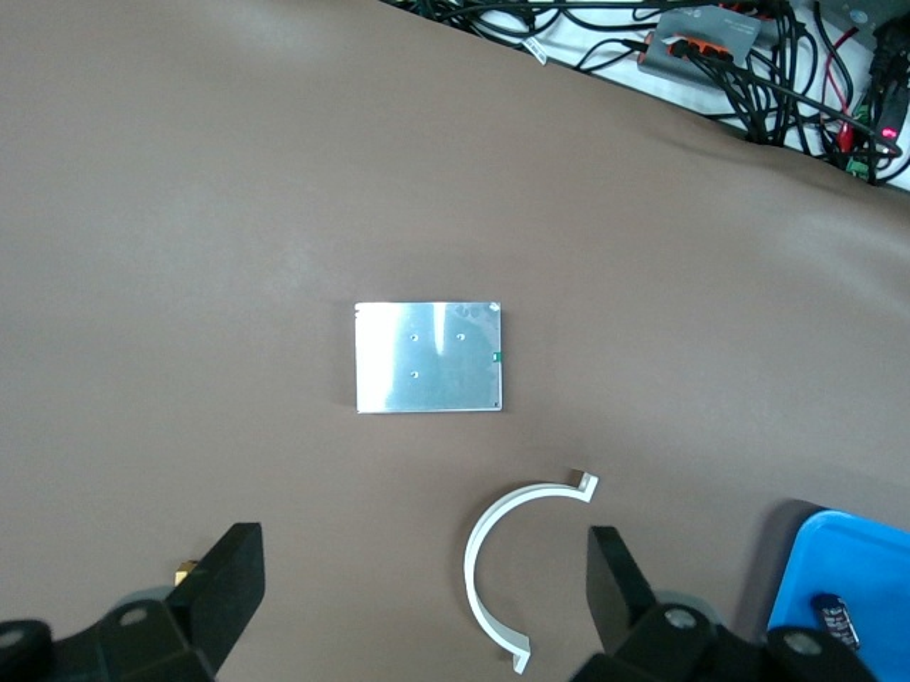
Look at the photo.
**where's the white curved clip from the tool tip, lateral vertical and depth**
64 mm right, 250 mm down and 336 mm forward.

